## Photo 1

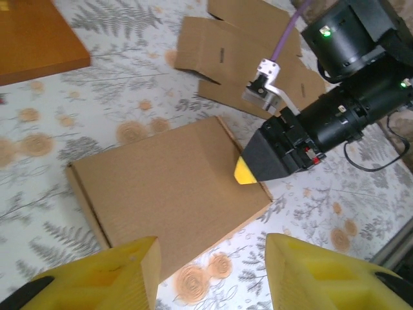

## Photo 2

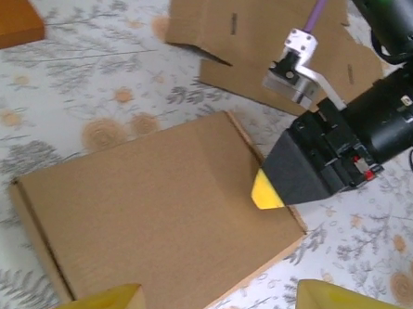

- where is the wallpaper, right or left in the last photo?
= left
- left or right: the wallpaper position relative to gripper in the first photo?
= left
